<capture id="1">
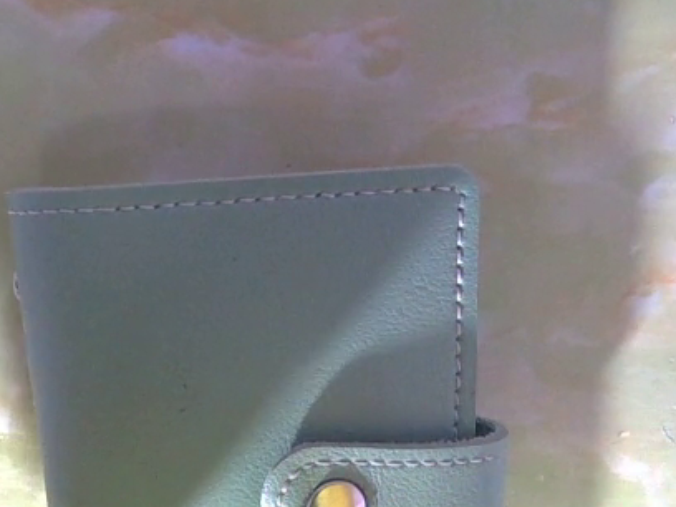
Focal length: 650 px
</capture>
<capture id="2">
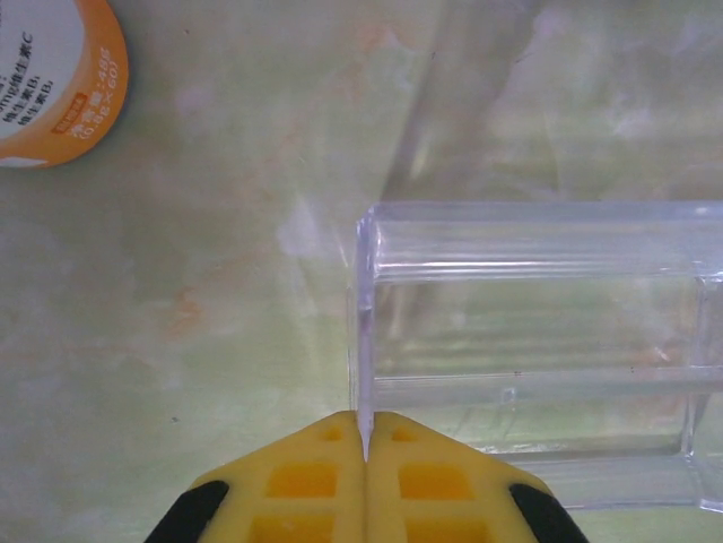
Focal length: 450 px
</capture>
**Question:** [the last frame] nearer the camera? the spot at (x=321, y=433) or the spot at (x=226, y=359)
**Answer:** It looks like the spot at (x=321, y=433) is nearer.

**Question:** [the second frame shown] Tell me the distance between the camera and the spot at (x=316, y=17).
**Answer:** 11.6 centimeters from the camera.

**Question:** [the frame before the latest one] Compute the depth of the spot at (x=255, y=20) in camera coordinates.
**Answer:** Depth: 11.3 centimeters.

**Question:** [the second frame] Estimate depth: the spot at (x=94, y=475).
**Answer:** The camera is 13.5 centimeters from the spot at (x=94, y=475).

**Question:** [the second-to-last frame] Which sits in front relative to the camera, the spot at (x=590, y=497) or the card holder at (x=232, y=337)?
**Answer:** the card holder at (x=232, y=337)

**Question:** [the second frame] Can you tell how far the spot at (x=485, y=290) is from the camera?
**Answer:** 12.9 centimeters.

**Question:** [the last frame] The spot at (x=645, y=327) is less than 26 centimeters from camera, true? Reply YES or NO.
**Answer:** YES.

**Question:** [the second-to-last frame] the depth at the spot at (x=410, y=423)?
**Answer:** Roughly 10.5 centimeters from the viewpoint.

